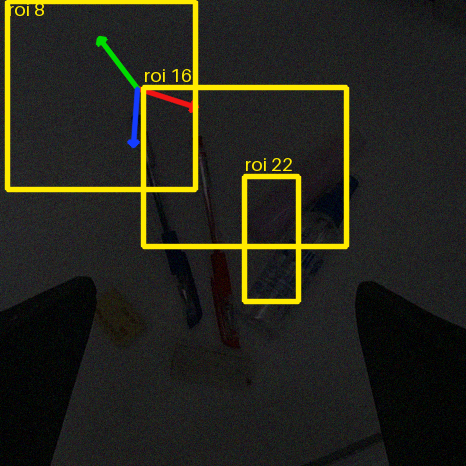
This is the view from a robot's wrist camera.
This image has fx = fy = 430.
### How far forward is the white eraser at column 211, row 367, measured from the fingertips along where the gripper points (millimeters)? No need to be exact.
30 mm

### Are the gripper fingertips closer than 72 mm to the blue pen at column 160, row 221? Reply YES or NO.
NO

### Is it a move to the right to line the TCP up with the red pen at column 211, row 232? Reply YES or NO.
NO

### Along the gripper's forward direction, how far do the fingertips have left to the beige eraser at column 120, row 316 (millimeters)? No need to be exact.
49 mm

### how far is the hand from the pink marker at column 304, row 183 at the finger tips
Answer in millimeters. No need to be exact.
174 mm

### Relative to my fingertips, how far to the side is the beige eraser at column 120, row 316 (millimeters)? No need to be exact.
67 mm to the left

